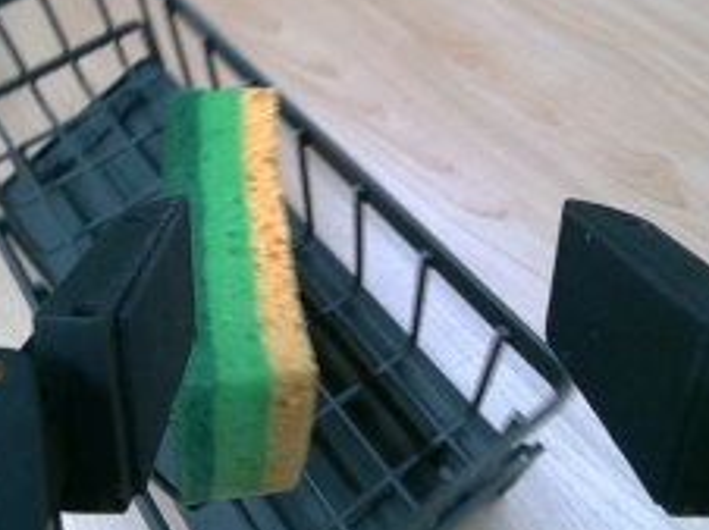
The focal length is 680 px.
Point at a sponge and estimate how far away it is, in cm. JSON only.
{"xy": [243, 409], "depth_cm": 13.4}
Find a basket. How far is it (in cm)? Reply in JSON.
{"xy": [67, 58], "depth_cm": 28.1}
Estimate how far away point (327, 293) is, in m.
0.232
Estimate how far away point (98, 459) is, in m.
0.072
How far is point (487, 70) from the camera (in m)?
0.345
